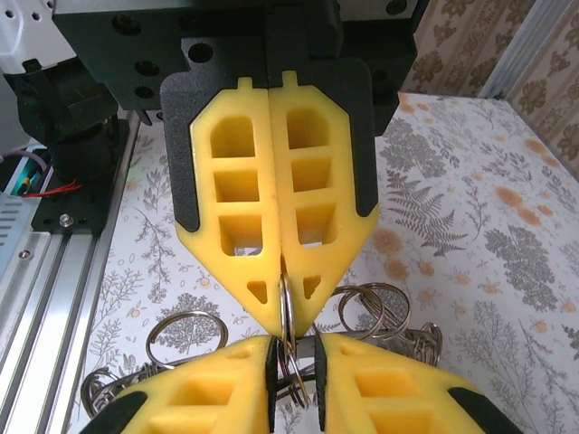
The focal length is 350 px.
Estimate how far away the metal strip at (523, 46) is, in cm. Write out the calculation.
Real size ≈ 5.3 cm
Edges: (512, 39), (534, 54)
Size in the image = √((534 − 512)² + (54 − 39)²) = 27 px
Distance from the camera = focal length × real size / size in the image = 350 × 5.3 / 27 = 68.7 cm
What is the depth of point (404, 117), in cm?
63.2
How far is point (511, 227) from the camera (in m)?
0.491
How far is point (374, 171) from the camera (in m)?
0.092
